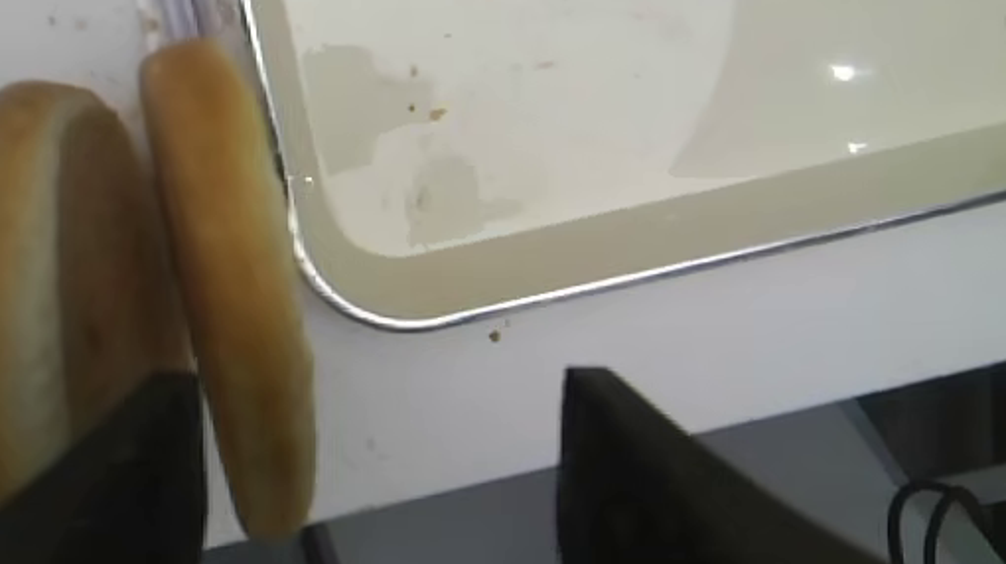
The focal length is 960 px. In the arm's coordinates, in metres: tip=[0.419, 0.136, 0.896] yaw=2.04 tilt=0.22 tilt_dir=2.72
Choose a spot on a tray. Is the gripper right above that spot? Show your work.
Tray: at (574, 215)
Going straight down, the gripper lands at: (295, 226)
Error right in the picture ~ 0.073 m
Error up in the picture ~ -0.002 m
Picture right, in the arm's axes = (cos(yaw), sin(yaw)) = (cos(2.04), sin(2.04)) = (-0.452, 0.892)
Picture up, in the arm's axes = (-sin(yaw), cos(yaw)) = (-0.892, -0.452)
Move = error right * picture right + error up * picture up = 0.073 * (-0.452, 0.892) + (-0.002) * (-0.892, -0.452) = (-0.031, 0.066) m
Goal = tip + move = (0.419, 0.136) + (-0.031, 0.066) = (0.388, 0.202) m
Length of the move = sqrt((-0.031)**2 + 0.066**2) = 0.073 m
Lined up (within 0.02 m)? 0.073 >= 0.02, so no
